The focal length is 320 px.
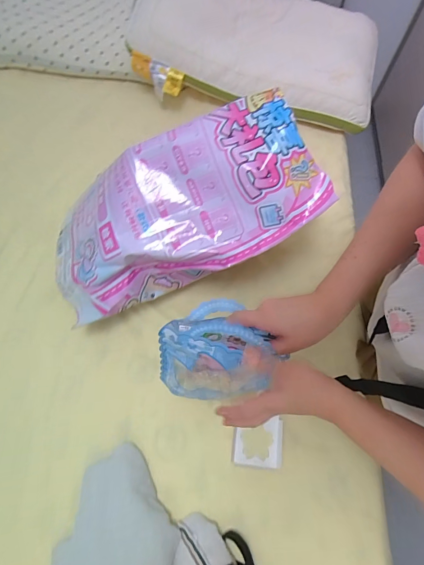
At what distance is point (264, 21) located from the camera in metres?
0.829

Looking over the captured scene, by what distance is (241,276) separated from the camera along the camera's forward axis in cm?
70.0

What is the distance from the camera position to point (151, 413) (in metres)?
0.613

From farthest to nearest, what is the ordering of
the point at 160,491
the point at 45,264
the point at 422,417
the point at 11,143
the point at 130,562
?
the point at 11,143 → the point at 45,264 → the point at 160,491 → the point at 130,562 → the point at 422,417

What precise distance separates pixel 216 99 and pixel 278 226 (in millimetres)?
551

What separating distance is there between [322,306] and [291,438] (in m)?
0.320

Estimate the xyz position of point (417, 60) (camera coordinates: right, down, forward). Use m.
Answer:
(0.830, -0.900, 1.156)

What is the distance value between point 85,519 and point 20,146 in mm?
845

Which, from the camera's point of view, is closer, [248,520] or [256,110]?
[256,110]

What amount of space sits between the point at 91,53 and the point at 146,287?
73.1 centimetres

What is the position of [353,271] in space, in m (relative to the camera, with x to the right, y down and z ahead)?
(0.169, -0.014, 0.367)

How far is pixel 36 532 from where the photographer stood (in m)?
0.613

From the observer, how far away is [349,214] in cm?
74.4

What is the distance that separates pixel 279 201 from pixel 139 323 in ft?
1.244

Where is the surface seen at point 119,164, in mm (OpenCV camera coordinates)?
(-150, -197, 517)

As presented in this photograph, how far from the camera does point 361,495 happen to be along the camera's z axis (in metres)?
0.558

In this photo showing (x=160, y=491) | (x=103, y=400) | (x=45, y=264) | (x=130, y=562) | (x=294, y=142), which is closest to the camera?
(x=294, y=142)

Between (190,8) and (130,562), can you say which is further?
(190,8)

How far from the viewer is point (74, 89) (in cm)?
88.6

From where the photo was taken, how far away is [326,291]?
1.288ft

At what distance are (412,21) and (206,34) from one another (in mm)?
895

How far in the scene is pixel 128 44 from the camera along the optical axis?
2.497 feet

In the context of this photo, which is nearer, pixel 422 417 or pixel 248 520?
pixel 422 417
